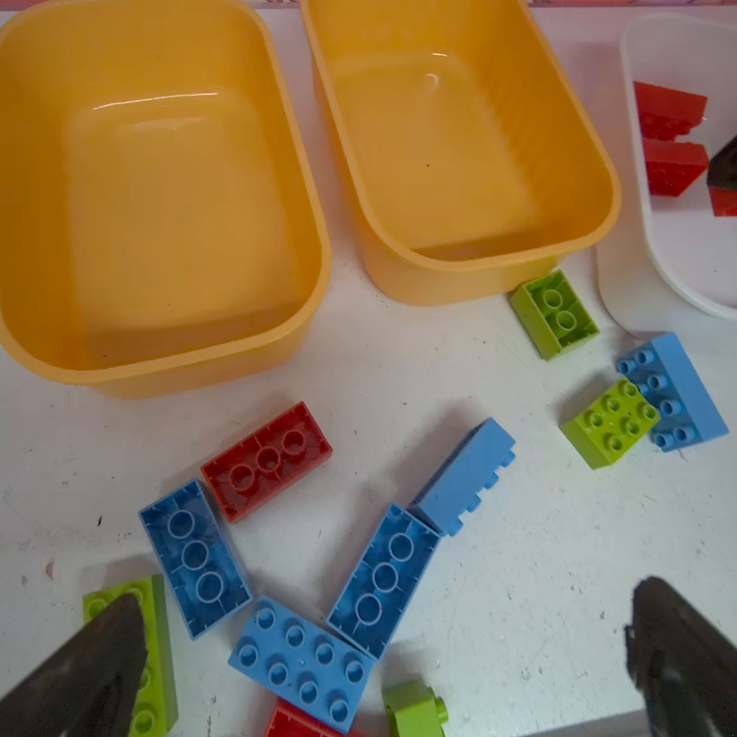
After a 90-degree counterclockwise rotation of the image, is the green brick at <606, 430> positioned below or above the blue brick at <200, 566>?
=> Above
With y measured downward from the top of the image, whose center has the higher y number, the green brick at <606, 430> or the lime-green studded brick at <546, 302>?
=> The green brick
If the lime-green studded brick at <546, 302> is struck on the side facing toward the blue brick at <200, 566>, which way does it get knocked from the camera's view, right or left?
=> Right
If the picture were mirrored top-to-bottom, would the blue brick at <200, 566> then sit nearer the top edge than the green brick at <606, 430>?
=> Yes
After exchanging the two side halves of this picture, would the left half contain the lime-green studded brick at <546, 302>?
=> Yes
